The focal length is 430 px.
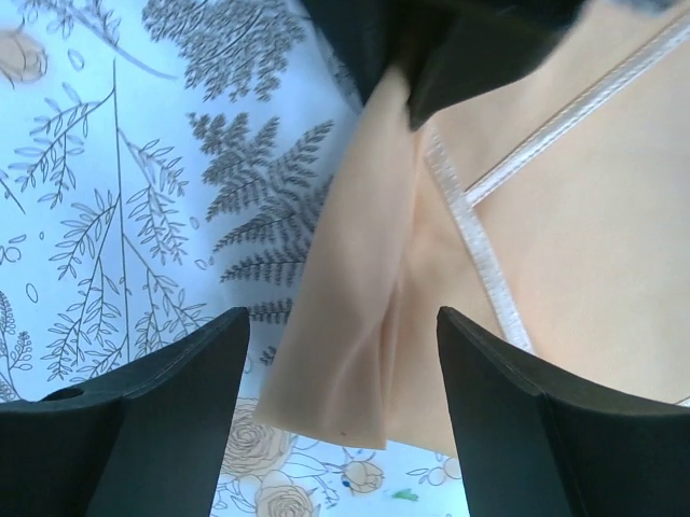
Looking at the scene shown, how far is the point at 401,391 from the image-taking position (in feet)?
0.621

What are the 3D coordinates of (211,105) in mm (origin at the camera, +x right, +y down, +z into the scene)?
(-51, -60, 160)

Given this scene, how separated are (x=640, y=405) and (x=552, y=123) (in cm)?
13.6

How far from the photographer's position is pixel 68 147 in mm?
159

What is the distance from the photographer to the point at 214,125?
0.162 meters

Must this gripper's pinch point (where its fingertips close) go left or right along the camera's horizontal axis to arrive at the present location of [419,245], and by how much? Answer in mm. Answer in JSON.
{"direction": "right", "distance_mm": 32}

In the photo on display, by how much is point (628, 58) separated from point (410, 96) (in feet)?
0.334

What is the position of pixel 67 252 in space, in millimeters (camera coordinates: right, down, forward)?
(-110, -4, 167)

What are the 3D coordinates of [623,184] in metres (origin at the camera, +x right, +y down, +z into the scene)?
(0.119, -0.034, 0.179)

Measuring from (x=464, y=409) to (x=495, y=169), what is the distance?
10.0 cm

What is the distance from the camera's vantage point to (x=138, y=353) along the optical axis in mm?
177

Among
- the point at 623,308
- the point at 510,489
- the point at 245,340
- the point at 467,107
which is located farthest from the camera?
the point at 623,308

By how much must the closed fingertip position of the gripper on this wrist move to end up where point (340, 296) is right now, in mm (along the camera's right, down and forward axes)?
(-1, -7, 6)

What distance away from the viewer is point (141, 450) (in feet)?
0.237

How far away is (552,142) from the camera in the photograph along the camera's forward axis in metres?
0.173

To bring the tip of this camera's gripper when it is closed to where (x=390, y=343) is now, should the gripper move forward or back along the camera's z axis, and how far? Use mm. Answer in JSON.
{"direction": "forward", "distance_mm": 32}

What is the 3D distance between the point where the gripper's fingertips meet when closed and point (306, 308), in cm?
1.5

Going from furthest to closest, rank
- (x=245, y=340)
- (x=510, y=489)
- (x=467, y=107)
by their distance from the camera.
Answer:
1. (x=467, y=107)
2. (x=245, y=340)
3. (x=510, y=489)

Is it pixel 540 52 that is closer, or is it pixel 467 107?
pixel 540 52

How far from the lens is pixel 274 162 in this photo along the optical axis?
16.6 centimetres

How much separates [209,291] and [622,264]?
0.588 feet

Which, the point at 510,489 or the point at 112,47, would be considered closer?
the point at 510,489

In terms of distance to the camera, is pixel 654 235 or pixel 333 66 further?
pixel 654 235

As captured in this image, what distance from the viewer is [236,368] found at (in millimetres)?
133

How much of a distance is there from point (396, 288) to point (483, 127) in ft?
0.240

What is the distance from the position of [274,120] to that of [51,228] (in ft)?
0.320

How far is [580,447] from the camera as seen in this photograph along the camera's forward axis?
2.29 inches
